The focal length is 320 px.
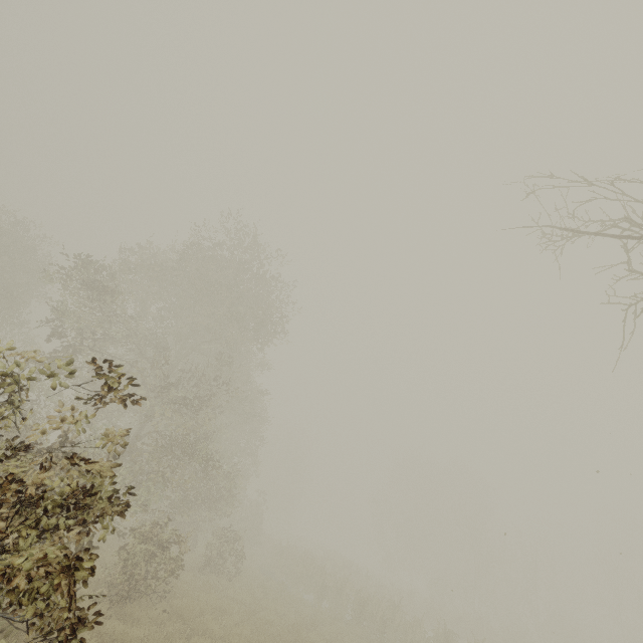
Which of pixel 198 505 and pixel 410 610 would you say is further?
pixel 410 610

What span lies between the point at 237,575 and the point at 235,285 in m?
15.9

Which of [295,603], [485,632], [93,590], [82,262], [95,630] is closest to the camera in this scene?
[95,630]

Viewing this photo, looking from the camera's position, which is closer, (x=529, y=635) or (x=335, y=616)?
(x=335, y=616)

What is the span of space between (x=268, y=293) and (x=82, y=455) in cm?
1395

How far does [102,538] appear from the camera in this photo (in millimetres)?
2779

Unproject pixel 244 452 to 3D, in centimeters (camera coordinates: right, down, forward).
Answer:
(-585, 997, 2445)

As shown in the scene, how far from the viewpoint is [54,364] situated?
45.2 feet

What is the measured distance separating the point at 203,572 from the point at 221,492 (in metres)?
3.49

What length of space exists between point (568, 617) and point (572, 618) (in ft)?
2.17

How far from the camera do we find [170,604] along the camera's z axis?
10570mm

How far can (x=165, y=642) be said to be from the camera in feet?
27.8

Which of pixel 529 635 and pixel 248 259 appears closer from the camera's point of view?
pixel 248 259

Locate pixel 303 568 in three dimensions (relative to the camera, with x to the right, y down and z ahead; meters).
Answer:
(-1.13, 15.84, 20.64)

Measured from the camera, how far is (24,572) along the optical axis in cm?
218

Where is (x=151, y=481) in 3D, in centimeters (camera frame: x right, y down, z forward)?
(-685, 645, 1294)

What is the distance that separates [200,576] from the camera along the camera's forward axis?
15.2 m

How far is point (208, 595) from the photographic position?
38.0 ft

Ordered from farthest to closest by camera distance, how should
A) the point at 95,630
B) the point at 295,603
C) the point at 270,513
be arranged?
the point at 270,513 → the point at 295,603 → the point at 95,630

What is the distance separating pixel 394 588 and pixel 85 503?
109 feet

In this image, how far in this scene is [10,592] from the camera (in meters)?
2.28
